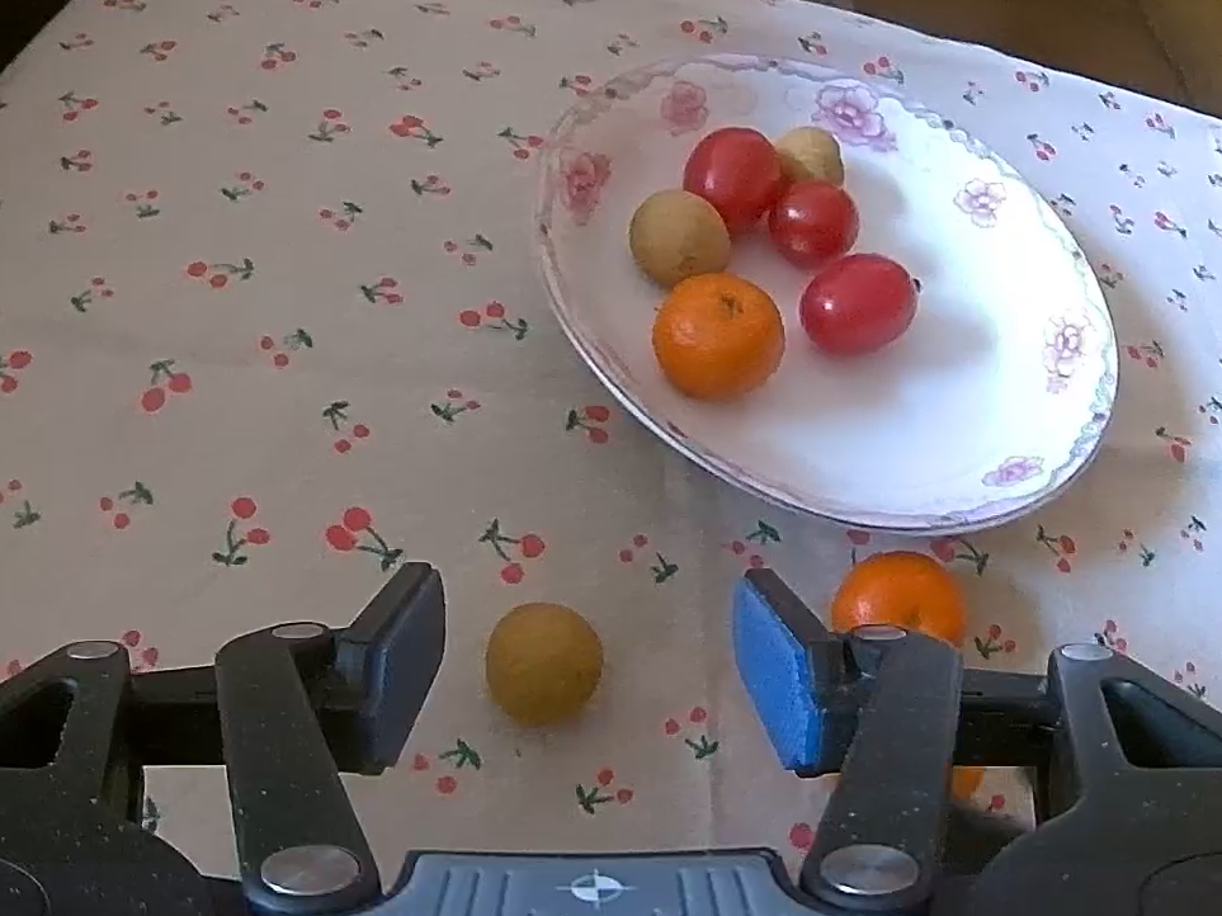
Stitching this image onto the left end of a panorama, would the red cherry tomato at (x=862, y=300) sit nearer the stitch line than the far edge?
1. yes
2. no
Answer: 1
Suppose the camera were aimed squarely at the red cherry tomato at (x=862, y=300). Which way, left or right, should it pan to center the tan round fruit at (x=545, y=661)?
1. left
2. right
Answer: 1
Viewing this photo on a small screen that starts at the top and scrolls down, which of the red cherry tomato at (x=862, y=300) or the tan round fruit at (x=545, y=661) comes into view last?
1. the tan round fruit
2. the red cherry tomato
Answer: 1
